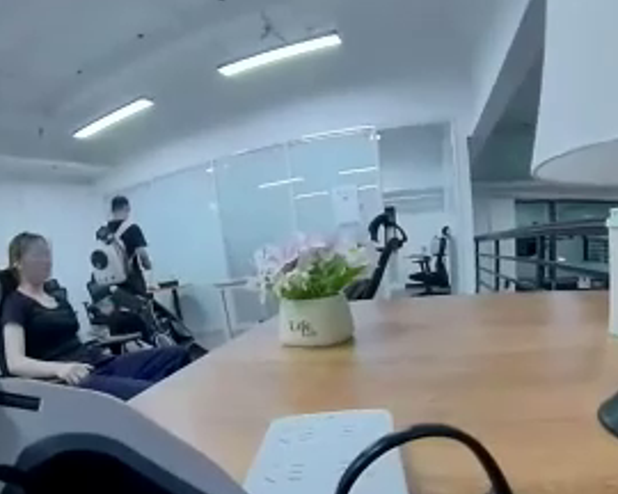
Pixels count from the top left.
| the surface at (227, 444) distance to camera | 25cm |
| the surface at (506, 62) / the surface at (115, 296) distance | 320cm |
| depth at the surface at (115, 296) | 242cm |
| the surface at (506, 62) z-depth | 220cm |
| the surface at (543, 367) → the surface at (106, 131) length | 599cm |
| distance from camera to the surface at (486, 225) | 569cm |
